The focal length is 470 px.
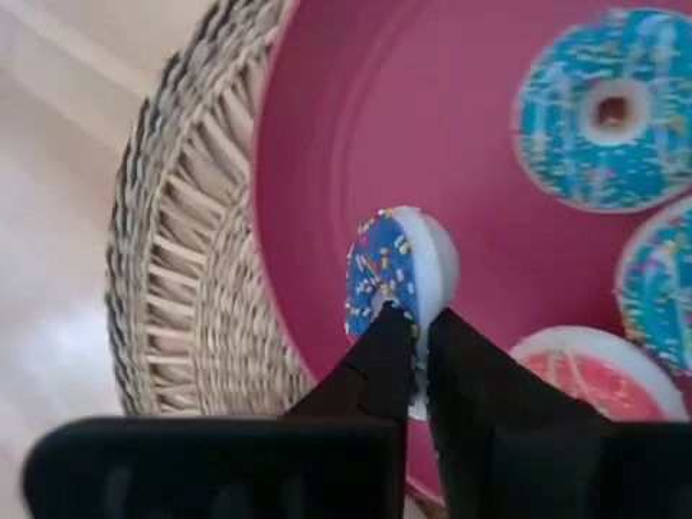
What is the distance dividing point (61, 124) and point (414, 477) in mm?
260

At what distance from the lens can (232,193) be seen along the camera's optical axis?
0.669 feet

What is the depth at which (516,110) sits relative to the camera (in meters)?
0.120

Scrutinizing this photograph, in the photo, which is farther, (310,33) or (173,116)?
(173,116)

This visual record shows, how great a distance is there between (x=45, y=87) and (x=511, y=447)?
30.6 cm

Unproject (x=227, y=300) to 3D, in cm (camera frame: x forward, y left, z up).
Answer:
(21.7, 5.4, -1.9)

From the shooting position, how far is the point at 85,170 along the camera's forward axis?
26.1cm

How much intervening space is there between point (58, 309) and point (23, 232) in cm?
5.4

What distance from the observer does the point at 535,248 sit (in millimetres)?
136

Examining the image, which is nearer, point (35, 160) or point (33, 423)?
point (35, 160)

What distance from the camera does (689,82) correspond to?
99mm

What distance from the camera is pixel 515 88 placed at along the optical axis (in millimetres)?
131

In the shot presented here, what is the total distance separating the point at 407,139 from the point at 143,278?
16.4cm

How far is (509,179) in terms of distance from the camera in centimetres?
13.6

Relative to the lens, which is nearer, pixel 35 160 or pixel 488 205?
pixel 488 205

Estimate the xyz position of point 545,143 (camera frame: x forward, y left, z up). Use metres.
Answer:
(0.116, -0.051, 0.029)

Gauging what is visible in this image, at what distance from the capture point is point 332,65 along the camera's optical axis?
0.495 ft
